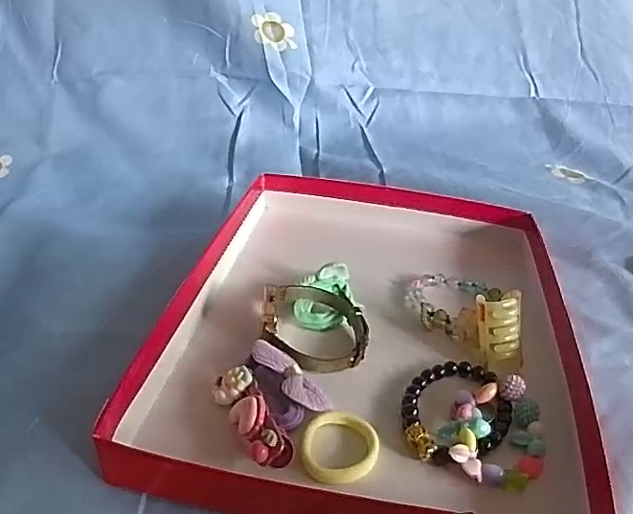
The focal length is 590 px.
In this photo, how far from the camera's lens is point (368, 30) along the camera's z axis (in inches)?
23.79

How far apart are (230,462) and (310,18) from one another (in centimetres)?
49.5

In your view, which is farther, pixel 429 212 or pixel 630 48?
pixel 630 48

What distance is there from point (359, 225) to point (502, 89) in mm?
292

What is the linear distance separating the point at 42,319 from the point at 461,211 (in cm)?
30.4

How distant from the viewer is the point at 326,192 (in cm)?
44.5

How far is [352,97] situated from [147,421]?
43.0 cm

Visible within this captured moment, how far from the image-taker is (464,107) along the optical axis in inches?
23.56

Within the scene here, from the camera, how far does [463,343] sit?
1.050ft

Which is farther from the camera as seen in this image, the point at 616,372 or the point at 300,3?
the point at 300,3

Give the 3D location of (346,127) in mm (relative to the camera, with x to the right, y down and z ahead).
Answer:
(33, -129, 586)

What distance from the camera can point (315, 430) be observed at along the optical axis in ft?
0.83

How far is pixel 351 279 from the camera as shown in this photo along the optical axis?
0.37 m

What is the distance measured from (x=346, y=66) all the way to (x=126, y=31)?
22.9 cm

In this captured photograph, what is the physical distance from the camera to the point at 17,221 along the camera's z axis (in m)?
0.46

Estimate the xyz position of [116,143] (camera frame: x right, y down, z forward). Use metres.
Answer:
(-0.195, -0.119, 0.563)

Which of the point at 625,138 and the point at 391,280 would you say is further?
the point at 625,138

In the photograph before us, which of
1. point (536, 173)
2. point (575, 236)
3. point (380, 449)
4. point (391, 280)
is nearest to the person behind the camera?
point (380, 449)

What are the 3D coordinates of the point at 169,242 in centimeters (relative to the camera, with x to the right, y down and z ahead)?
(-10.7, -1.1, 42.4)

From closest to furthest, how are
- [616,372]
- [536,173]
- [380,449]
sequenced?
[380,449] → [616,372] → [536,173]

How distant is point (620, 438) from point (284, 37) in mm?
479

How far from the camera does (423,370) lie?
0.983 feet

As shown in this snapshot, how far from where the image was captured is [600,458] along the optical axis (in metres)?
0.22
